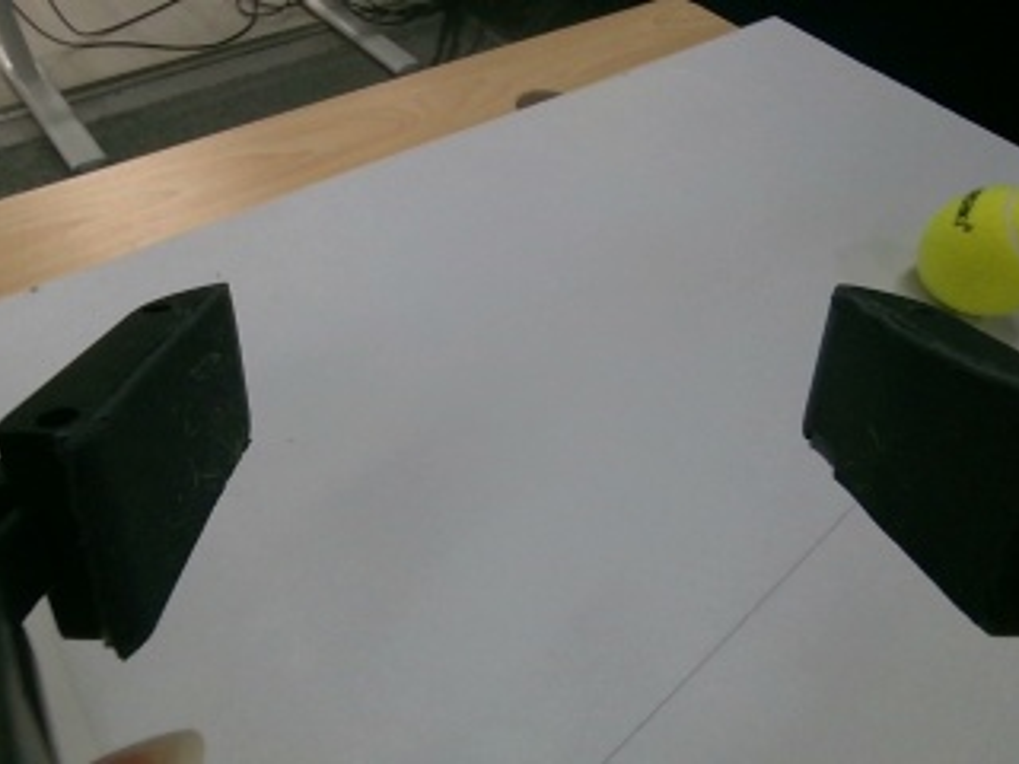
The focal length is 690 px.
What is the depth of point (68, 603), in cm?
7.1
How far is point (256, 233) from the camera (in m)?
0.351
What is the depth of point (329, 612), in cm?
23.7
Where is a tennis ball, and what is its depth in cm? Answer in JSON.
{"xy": [998, 243], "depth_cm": 33.1}
